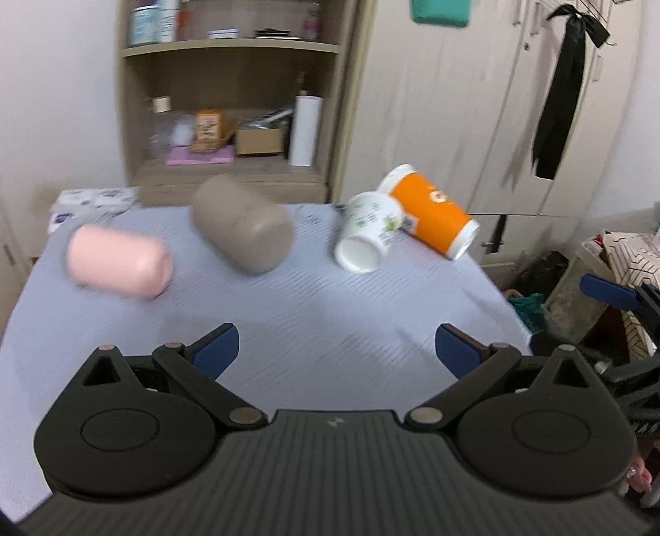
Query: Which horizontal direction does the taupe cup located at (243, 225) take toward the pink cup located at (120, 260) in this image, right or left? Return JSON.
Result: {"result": "left"}
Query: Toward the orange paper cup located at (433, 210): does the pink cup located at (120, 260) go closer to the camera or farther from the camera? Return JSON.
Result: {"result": "farther"}
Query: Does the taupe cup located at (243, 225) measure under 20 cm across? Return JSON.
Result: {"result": true}
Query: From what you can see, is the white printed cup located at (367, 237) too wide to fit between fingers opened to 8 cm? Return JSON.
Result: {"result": false}
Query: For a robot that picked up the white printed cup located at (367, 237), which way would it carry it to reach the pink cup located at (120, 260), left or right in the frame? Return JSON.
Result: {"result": "left"}
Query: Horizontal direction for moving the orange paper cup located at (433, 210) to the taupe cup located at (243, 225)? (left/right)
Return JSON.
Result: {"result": "left"}
